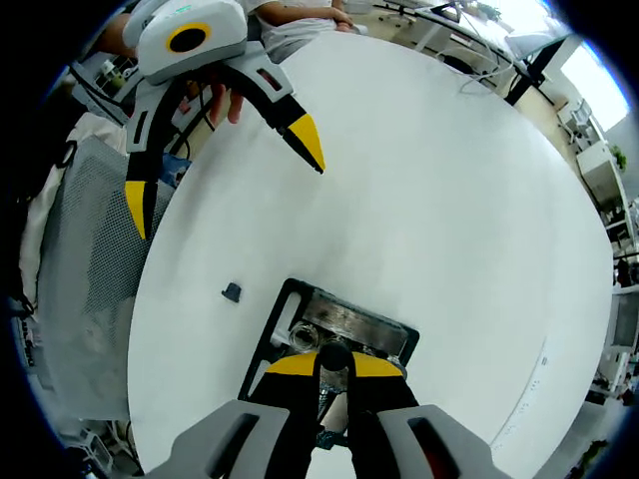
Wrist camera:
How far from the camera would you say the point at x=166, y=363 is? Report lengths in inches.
7.0
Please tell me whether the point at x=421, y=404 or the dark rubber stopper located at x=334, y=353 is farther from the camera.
point at x=421, y=404
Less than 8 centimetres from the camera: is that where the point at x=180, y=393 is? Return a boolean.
false
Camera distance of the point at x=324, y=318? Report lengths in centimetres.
14.9
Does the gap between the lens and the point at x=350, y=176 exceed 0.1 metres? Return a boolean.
true
